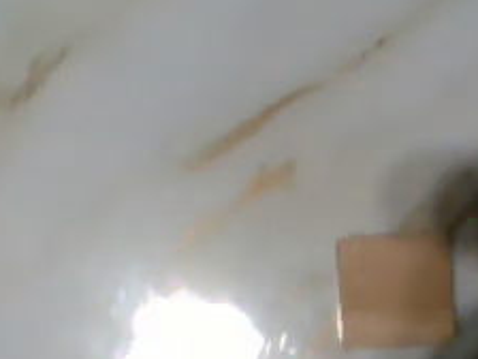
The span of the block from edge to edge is 0.03 m.
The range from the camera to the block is 0.26 m.
